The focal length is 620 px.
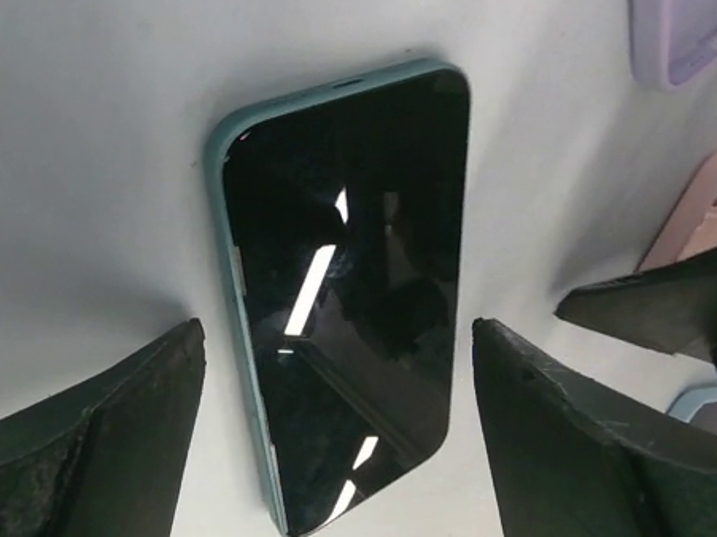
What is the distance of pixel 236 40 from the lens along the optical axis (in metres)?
0.119

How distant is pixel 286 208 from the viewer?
139 millimetres

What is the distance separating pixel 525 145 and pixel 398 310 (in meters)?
0.064

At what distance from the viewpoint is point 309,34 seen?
0.128 meters

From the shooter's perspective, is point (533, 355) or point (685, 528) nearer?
point (685, 528)

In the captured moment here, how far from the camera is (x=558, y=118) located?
0.192 metres

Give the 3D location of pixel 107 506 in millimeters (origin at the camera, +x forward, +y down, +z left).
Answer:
(92, 35, 37)

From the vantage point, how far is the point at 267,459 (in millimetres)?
178

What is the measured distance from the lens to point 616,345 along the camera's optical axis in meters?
0.305

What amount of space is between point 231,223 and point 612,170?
153 millimetres

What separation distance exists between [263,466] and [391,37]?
0.124 m

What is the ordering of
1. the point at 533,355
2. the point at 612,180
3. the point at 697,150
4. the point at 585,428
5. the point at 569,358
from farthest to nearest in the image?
the point at 569,358 → the point at 697,150 → the point at 612,180 → the point at 533,355 → the point at 585,428

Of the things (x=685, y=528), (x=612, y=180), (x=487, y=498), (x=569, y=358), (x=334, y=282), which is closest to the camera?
(x=685, y=528)

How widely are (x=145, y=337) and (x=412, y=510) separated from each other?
0.166 metres

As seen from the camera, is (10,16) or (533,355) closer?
(10,16)

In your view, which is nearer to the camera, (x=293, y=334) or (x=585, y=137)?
(x=293, y=334)

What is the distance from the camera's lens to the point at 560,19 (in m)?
0.171

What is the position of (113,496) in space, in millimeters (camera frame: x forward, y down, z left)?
(94, 35, 37)

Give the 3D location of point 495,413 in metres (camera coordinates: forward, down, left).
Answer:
(0.128, 0.030, -0.028)

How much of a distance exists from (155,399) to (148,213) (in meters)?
0.038

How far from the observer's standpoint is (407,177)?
156 mm

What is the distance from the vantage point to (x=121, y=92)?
112 mm

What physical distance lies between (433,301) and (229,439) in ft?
0.233
